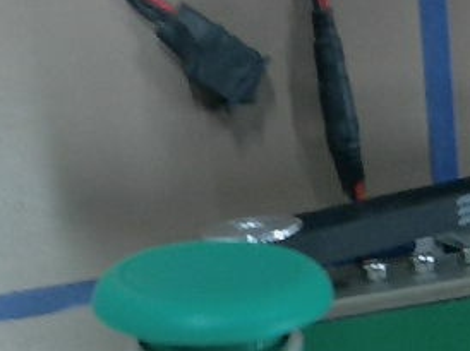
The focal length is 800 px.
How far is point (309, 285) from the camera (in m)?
0.132
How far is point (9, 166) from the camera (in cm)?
27.2
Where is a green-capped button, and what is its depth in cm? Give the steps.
Location: (216, 302)
Opposite edges: (93, 300), (331, 300)
Span in pixels = 331 - 93 = 238 px
Actual span ≈ 4.0 cm
Distance = focal length * actual span / span in pixels = 800 * 4.0 / 238 = 13.4 cm
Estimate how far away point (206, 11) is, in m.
0.268
